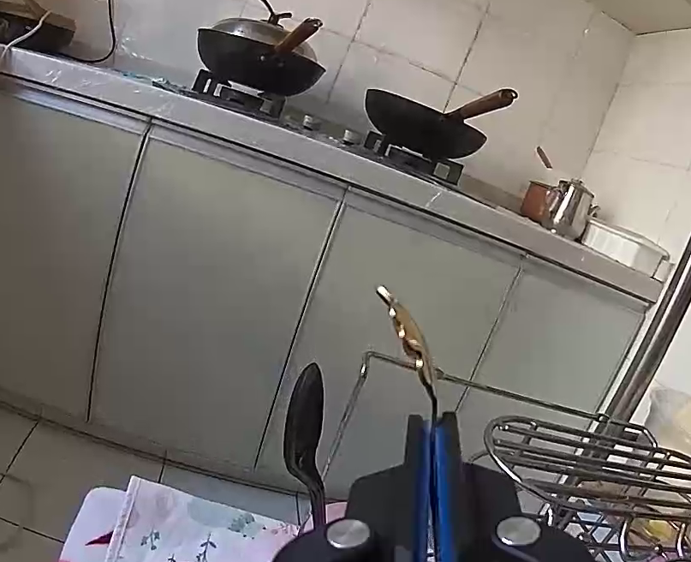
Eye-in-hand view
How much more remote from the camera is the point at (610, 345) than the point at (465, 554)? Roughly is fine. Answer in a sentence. The depth of the point at (610, 345) exceeds that of the point at (465, 554) by 107 centimetres.
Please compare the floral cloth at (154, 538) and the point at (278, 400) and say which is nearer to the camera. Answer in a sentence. When the floral cloth at (154, 538) and the point at (278, 400) are compared by distance to the camera, the closer is the floral cloth at (154, 538).
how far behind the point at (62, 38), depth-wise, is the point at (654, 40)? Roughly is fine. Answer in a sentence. In this image, the point at (654, 40) is behind the point at (62, 38) by roughly 24 centimetres.
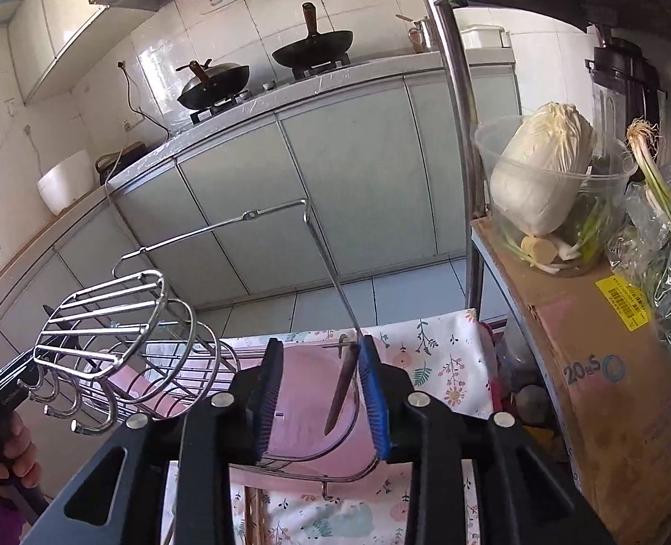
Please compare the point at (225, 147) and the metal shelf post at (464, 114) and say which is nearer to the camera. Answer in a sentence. When the point at (225, 147) and the metal shelf post at (464, 114) are compared by distance to the camera, the closer is the metal shelf post at (464, 114).
